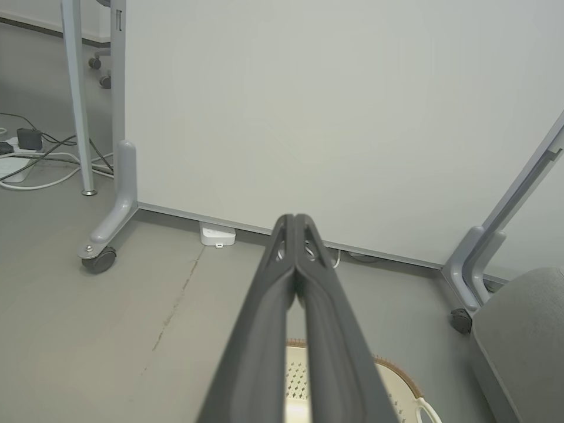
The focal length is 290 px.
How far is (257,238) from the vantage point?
896 mm

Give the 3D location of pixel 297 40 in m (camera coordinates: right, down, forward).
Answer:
(0.031, -0.340, 0.555)

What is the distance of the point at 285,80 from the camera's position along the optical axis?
597mm

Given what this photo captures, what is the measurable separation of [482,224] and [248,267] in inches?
26.45

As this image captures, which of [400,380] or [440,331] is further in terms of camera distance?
[440,331]

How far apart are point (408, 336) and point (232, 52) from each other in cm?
77.8

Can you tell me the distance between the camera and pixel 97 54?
2.075 metres

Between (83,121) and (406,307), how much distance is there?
1035mm

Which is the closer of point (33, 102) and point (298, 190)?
point (298, 190)

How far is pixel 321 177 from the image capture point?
0.715 m

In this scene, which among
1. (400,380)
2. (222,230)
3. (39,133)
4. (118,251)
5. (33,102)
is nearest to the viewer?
(400,380)

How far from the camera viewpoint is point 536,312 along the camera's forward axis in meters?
0.482

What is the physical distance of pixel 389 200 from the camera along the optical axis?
2.442ft

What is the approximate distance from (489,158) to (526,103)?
0.142 metres

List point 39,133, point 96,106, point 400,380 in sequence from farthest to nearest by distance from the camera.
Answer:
point 96,106, point 39,133, point 400,380

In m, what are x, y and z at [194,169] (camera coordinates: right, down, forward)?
(-0.214, -0.105, 0.722)

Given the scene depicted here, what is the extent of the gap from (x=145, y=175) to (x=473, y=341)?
2.846 feet

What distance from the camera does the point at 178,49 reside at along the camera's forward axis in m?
0.576

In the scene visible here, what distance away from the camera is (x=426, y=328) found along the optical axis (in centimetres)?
74.4

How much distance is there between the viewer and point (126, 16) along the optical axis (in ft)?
1.800

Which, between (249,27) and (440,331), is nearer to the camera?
(249,27)

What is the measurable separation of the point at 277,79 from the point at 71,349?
0.646 m

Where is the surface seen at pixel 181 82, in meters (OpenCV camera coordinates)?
(-0.212, -0.275, 0.611)
